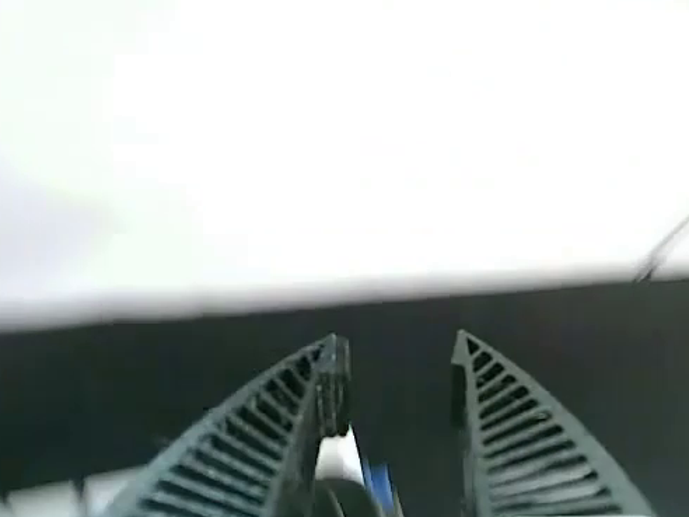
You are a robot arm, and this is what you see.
In three-dimensional space, how far apart are the spot at pixel (18, 415) and the pale wall at (355, 102)? Use cm. No need to be exact.

Roughly 22 centimetres

How far off is the pale wall at (355, 102) from whoever took this picture? Use cm. No need to be exact.

Roughly 31 centimetres

How far does the camera sit from the spot at pixel (307, 107)? Use cm. No need to be exact.

Roughly 31 centimetres

the depth at the spot at pixel (581, 93)? Use cm. No need to be exact.

Roughly 34 centimetres

ok so the spot at pixel (369, 383) and the spot at pixel (107, 76), which one is further away from the camera in this shot

The spot at pixel (369, 383)

